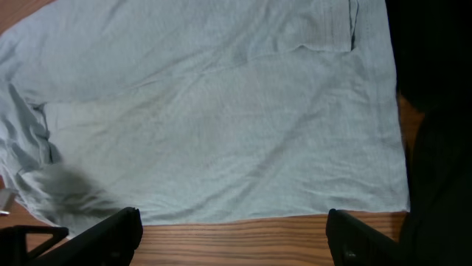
what's the side-to-side gap from the fingers to the cloth at column 207, row 106
Roughly is fine.
0.03 meters to the left
fingertips to the cloth at column 207, row 106, forward component along the approach axis only? Roughly is fine.
0.20 meters
